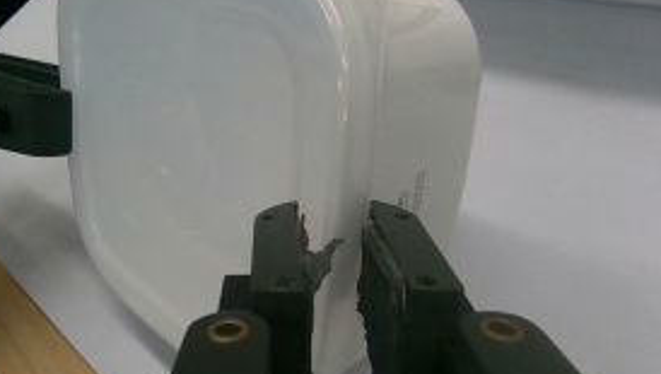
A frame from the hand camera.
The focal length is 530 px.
<question>Report the depth value at the spot at column 184, row 124. In mm, please.</question>
<answer>154 mm</answer>
<question>Identify the one closer to the camera: the spot at column 633, row 61 or the spot at column 565, row 252.</question>
<answer>The spot at column 565, row 252</answer>
<question>For this image, is the spot at column 295, row 346 less than 140 mm away from the camera? Return a boolean.</question>
<answer>True</answer>
<question>Could you estimate how far the spot at column 63, row 187 is from the camera? In mm, please.</question>
<answer>283 mm</answer>
<question>The spot at column 597, row 126 and the spot at column 112, row 78: which of them is farther from the lens?</question>
<answer>The spot at column 597, row 126</answer>
<question>Let me check the distance from the spot at column 295, row 346 to the spot at column 565, row 252. In mm, please.</question>
<answer>132 mm</answer>
